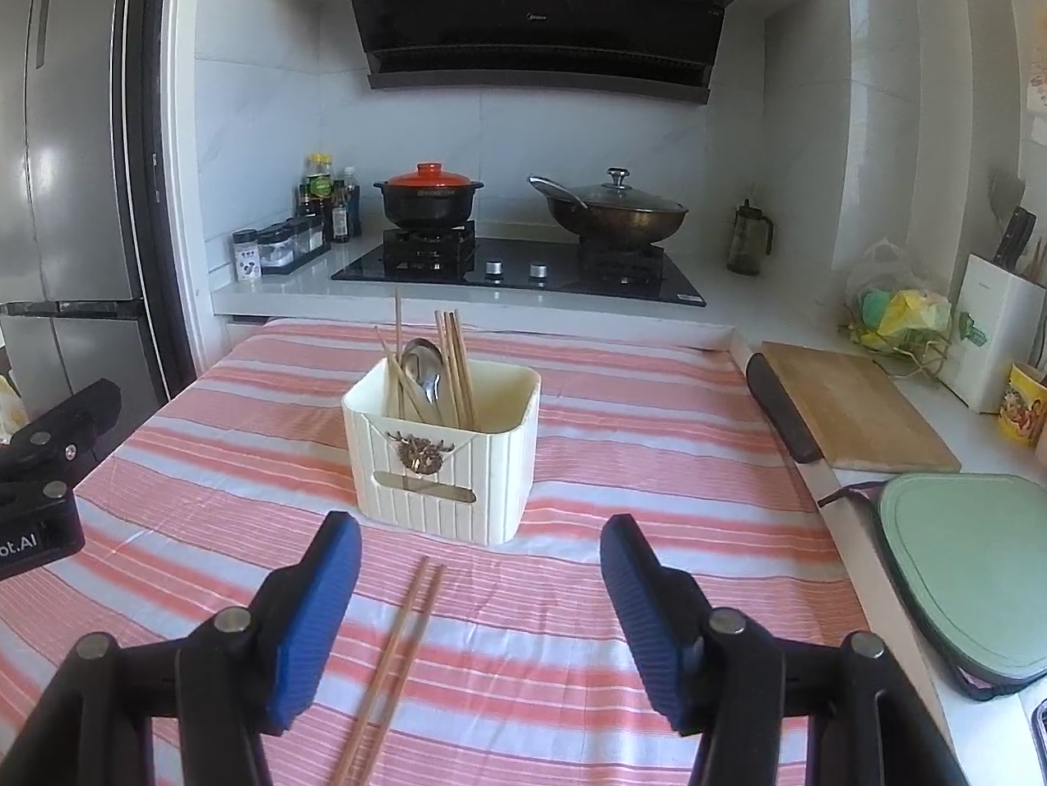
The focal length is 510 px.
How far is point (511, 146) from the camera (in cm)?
127.1
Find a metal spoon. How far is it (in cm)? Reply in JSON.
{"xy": [420, 360], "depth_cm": 52.1}
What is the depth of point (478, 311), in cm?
88.0
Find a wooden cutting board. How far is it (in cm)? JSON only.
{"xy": [864, 424], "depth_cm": 48.7}
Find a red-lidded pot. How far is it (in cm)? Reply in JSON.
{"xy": [425, 201], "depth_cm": 104.2}
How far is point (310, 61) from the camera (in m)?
1.158
